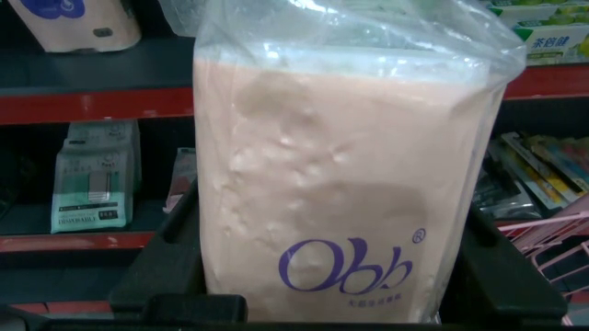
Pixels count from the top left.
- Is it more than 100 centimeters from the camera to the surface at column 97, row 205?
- No
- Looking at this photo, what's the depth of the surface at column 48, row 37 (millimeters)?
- 471 millimeters
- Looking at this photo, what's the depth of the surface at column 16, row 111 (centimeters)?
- 43.2 centimeters
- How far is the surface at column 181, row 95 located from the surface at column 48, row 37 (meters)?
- 0.255 meters
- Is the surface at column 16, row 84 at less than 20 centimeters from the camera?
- No
